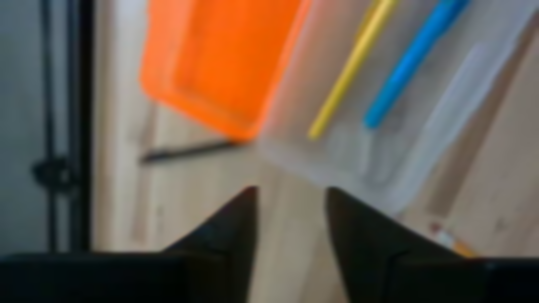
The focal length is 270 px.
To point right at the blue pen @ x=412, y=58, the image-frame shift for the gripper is up.
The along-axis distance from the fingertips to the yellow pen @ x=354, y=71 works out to 14.2 centimeters.
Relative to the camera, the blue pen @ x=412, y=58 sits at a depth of 20.8 centimeters.
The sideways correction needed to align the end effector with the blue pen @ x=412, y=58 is 9.7 centimeters to the right.
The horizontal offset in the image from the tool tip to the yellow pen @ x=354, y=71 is 5.9 centimeters to the right.
